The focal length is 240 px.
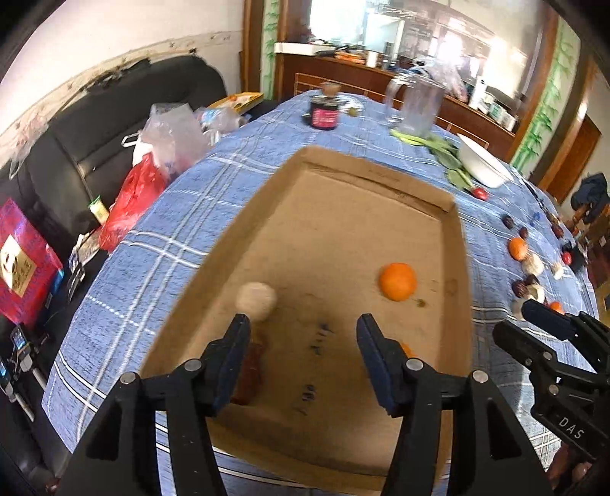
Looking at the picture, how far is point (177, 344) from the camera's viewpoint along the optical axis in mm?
139

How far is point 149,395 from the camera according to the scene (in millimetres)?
58

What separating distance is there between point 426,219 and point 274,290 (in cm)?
20.6

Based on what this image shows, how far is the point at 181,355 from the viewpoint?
0.474 feet

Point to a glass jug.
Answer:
(418, 103)

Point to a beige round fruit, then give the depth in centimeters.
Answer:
(256,299), 16.3 centimeters

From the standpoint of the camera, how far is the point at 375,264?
0.696 feet

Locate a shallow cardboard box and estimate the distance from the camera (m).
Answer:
(454, 244), 0.217 m

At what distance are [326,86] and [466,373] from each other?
429mm

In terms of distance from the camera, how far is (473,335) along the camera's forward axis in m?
0.18

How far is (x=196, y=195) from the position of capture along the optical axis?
0.24m

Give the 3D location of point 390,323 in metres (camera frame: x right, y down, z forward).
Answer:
(0.071, 0.055, 0.178)

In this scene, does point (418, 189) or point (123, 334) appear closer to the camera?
point (123, 334)

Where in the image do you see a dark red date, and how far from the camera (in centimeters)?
(248, 372), 13.1 centimeters

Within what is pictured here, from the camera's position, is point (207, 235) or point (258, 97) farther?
point (258, 97)

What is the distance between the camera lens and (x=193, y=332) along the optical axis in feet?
0.51

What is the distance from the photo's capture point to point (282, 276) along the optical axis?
19.6 cm

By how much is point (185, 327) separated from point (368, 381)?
0.14 m

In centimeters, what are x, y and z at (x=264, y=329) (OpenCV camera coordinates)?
(-3.0, 5.4, 16.7)

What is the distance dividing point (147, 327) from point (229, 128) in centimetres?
88.1

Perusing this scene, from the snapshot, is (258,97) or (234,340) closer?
(234,340)

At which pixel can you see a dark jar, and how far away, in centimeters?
[324,114], 36.2 centimeters
